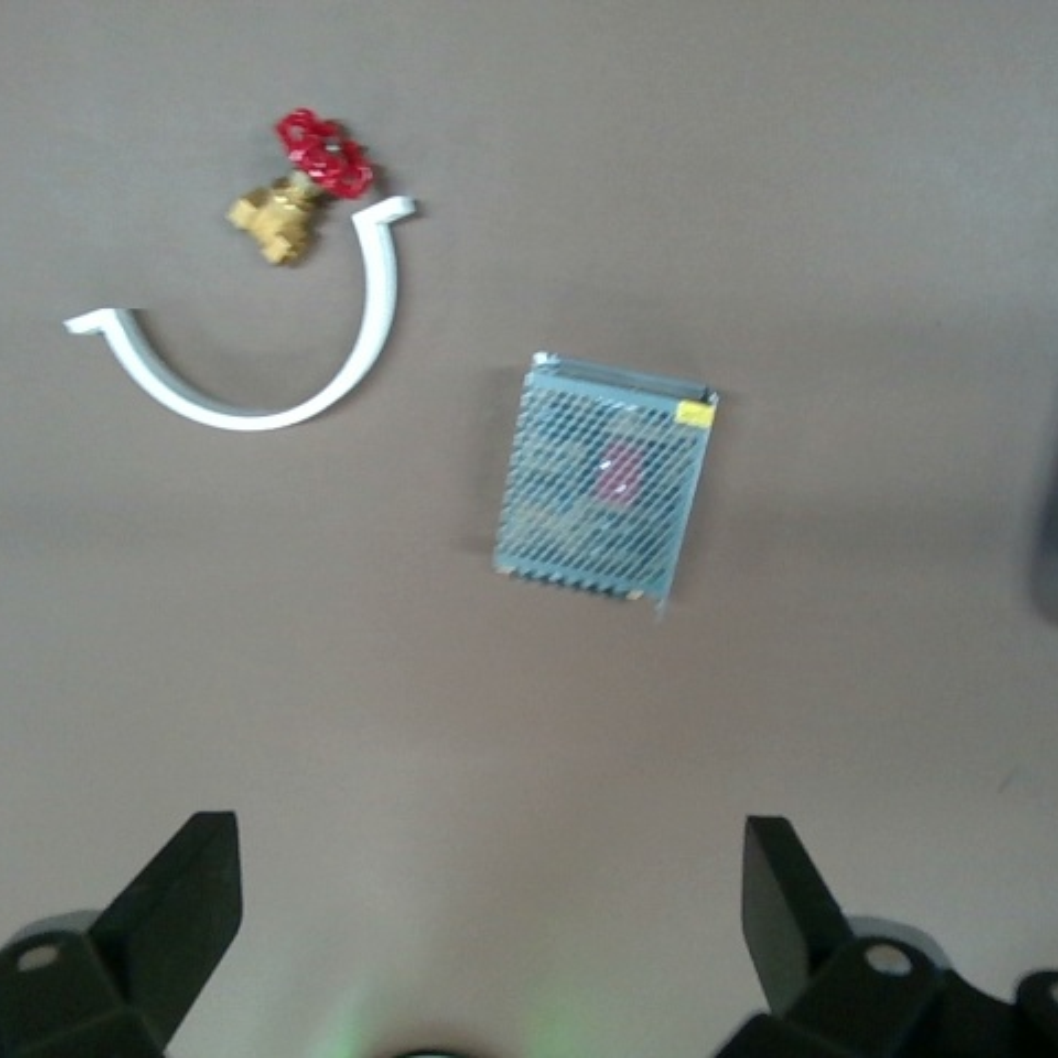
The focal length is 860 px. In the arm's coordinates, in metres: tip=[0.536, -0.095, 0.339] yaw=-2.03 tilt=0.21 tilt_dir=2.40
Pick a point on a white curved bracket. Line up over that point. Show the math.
White curved bracket: pixel (373, 221)
Going straight down, the gripper lands at: (558, 487)
Offset right in the picture: about -0.092 m
Offset up in the picture: about 0.141 m
Picture right, in the arm's axes = (cos(yaw), sin(yaw)) = (cos(-2.03), sin(-2.03)) = (-0.443, -0.896)
Picture up, in the arm's axes = (-sin(yaw), cos(yaw)) = (0.896, -0.443)
Move = offset right * picture right + offset up * picture up = -0.092 * (-0.443, -0.896) + 0.141 * (0.896, -0.443) = (0.167, 0.020) m
New position = tip + move = (0.536, -0.095) + (0.167, 0.020) = (0.703, -0.075) m
Length of the move = sqrt(0.167^2 + 0.020^2) = 0.168 m
Lined up before the move (within 0.02 m)? 0.168 >= 0.02, so no
